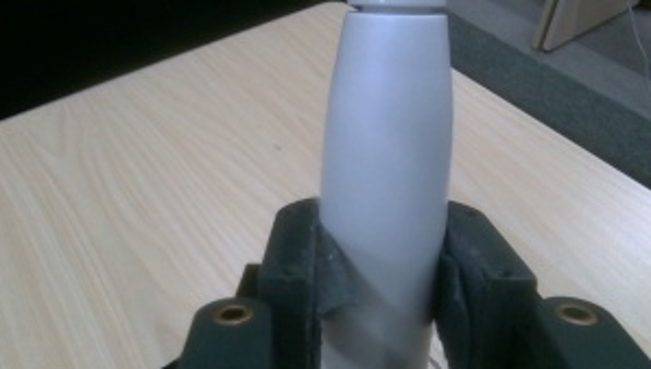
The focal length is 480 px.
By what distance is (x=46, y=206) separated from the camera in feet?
1.22

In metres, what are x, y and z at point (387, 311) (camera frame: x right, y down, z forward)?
(0.012, 0.024, 0.089)

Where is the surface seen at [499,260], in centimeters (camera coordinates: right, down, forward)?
(2.9, 1.3, 7.8)

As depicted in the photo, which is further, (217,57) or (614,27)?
(614,27)

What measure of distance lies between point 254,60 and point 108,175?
0.20 m

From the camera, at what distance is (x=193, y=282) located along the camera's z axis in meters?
0.32

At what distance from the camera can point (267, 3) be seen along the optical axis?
70.1 centimetres

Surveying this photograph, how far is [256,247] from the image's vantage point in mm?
343

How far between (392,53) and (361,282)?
0.04 metres

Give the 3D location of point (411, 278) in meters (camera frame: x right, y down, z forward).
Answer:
(0.016, 0.018, 0.089)

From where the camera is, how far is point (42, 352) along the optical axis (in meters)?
0.29

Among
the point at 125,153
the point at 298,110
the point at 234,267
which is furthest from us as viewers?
the point at 298,110

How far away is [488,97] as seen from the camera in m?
0.46

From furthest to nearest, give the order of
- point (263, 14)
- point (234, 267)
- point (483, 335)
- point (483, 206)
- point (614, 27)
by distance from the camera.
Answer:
point (614, 27) > point (263, 14) > point (483, 206) > point (234, 267) > point (483, 335)

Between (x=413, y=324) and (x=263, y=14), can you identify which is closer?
(x=413, y=324)

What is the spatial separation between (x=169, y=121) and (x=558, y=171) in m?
0.34

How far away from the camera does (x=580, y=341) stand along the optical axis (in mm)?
62

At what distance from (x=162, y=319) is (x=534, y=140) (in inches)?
13.18

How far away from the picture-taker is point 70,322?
11.95 inches

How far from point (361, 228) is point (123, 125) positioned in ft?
1.33

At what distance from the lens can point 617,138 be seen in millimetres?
1491

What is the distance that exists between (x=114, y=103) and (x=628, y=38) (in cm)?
196.5

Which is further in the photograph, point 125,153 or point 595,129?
point 595,129
